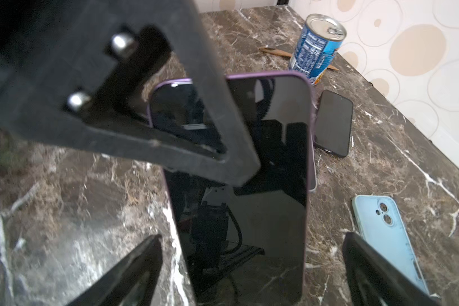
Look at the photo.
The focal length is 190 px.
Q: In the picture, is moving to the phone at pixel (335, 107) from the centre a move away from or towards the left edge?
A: away from
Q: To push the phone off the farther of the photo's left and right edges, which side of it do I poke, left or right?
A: right
